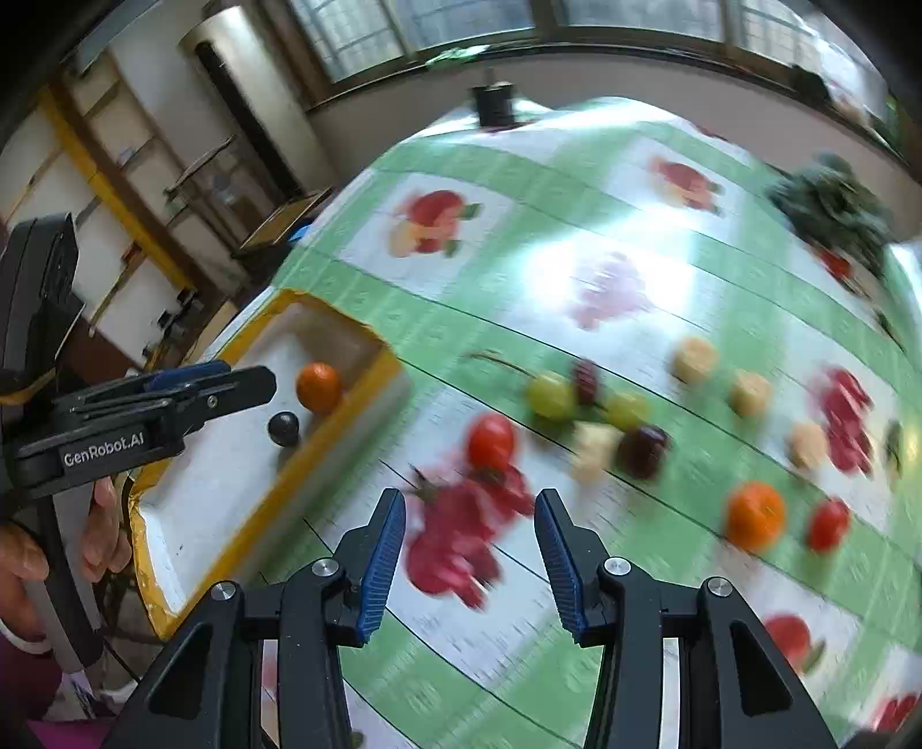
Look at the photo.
If a scanner moves across this frame right to left, which of the small orange located at [756, 513] or the dark round fruit located at [283, 425] gets scanned earlier?
A) the dark round fruit
B) the small orange
B)

If the dark round fruit located at [283, 425] drifted to the right in the image and the red tomato located at [491, 438] didn't move, would the two get closer horizontally?
A) yes
B) no
A)

The arm sets a ruler down so it separates the small orange located at [756, 513] from the red tomato located at [491, 438]. Which side of the ruler is the small orange located at [756, 513] on in the image, left or right?
A) right
B) left
A)

